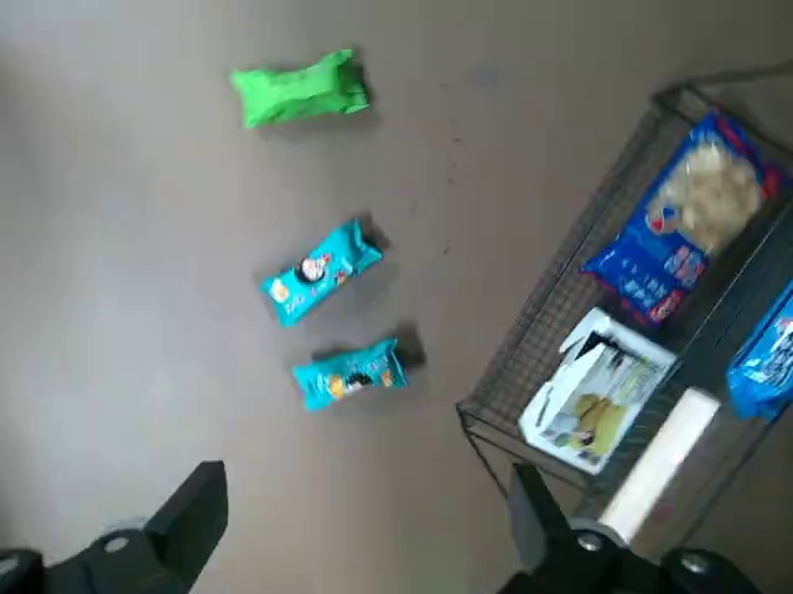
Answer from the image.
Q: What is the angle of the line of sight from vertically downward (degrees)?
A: 11
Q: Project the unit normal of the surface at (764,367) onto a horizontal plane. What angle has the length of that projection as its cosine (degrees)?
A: 61
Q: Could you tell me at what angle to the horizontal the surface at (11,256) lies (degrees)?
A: 0
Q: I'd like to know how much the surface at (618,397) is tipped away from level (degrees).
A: 12
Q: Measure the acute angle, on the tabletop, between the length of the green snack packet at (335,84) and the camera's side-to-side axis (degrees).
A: 9
